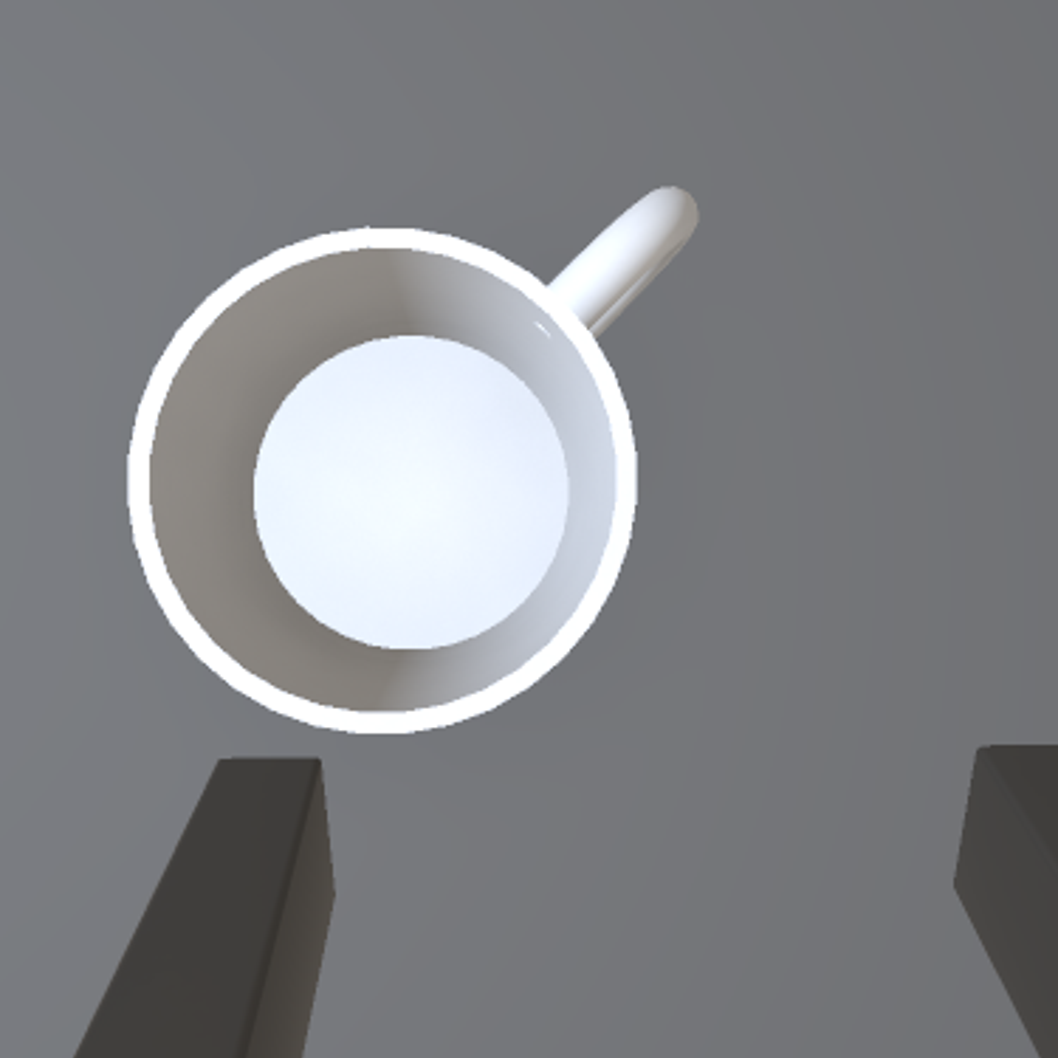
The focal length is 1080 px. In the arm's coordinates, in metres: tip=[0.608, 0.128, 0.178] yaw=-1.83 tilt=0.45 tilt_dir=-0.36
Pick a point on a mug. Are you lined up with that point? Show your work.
Mug: at (393, 469)
Going straight down, the gripper lands at: (536, 638)
Error right in the image: about -0.032 m
Error up in the image: about 0.037 m
Image right, in the arm's axes = (cos(yaw), sin(yaw)) = (cos(-1.83), sin(-1.83)) = (-0.256, -0.967)
Image up, in the arm's axes = (-sin(yaw), cos(yaw)) = (0.967, -0.256)
Move = error right * image right + error up * image up = -0.032 * (-0.256, -0.967) + 0.037 * (0.967, -0.256) = (0.044, 0.021) m
New position = tip + move = (0.608, 0.128) + (0.044, 0.021) = (0.652, 0.149) m
Length of the move = sqrt(0.044^2 + 0.021^2) = 0.049 m
Lined up (within 0.02 m)? 0.049 >= 0.02, so no
